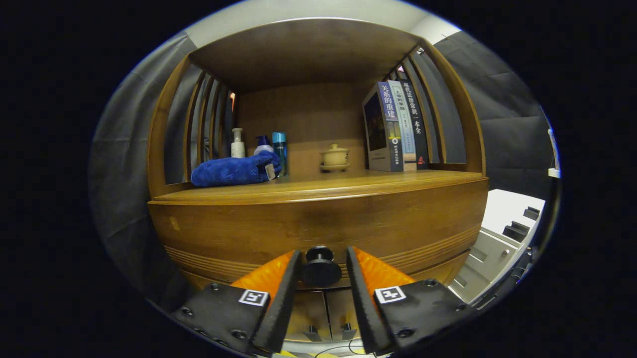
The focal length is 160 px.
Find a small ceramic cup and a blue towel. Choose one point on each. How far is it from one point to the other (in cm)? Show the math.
Small ceramic cup: at (335, 157), depth ≈ 42.8 cm
Blue towel: at (224, 172), depth ≈ 26.3 cm
Gap in the image plane ≈ 22.3 cm
Depth gap = 42.8 − 26.3 = 16.5 cm
Distance = √(gap in the image plane² + depth gap²) = √(22.3² + 16.5²) = 27.7 cm
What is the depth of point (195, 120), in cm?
26.5
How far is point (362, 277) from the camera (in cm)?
9.1
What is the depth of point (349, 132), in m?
0.514
